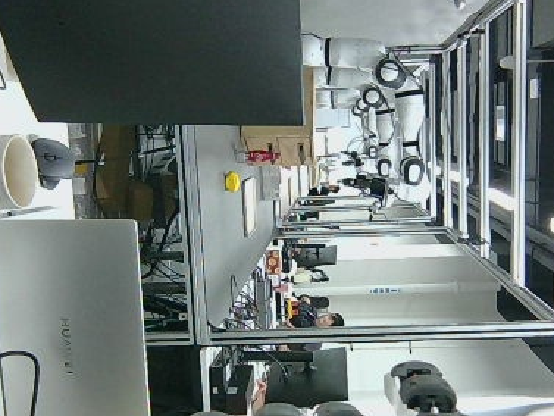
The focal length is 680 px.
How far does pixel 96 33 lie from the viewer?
77.1cm

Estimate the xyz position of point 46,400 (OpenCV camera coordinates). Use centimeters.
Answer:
(-29.7, 24.8, 87.0)

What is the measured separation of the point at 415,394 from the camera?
0.183m

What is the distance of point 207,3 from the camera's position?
2.404 ft

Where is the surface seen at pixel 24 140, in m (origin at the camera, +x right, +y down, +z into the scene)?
(-0.268, -0.071, 0.738)

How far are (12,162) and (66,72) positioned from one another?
0.467 ft

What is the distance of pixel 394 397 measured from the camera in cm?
21.1

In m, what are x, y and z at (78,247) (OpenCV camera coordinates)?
(-0.235, 0.048, 0.815)

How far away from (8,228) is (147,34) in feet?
0.954

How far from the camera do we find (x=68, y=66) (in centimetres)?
81.6

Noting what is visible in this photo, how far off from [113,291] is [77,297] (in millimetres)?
48

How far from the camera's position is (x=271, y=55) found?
0.772 metres

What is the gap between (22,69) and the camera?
825mm

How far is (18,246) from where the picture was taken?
32.85 inches

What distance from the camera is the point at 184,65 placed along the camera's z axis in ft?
2.620
